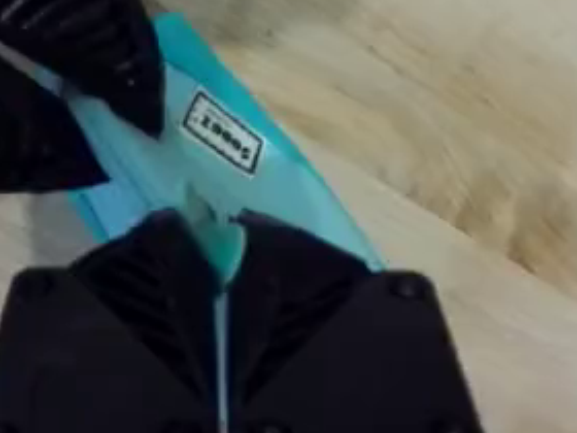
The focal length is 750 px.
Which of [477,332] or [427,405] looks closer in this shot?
[427,405]

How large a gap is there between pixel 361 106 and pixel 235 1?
2.88 inches

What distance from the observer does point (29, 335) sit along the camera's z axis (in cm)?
14.8

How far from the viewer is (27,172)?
206 mm

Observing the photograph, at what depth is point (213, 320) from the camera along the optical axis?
166 millimetres

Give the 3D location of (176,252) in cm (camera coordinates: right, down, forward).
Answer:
(-2.6, 0.8, 17.5)

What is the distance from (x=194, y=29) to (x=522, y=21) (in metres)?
0.153

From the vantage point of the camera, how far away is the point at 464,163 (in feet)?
1.179

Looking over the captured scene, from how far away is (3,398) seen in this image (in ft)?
0.442

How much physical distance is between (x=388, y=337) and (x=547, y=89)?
0.248 m

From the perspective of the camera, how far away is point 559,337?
0.403 metres

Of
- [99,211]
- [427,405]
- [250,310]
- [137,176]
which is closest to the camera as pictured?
[427,405]

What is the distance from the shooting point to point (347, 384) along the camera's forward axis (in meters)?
0.143

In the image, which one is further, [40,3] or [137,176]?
[137,176]

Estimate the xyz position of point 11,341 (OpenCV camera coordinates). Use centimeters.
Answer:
(-5.5, 2.5, 14.7)

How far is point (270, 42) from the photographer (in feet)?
1.029

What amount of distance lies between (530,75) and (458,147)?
48 mm

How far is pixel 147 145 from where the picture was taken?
0.229m

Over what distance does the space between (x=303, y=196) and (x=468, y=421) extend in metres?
0.133

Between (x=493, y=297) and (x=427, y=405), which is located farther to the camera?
(x=493, y=297)

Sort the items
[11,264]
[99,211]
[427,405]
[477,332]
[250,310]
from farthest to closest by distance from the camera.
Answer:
[477,332]
[11,264]
[99,211]
[250,310]
[427,405]

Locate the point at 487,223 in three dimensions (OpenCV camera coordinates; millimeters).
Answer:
(94, 3, 372)
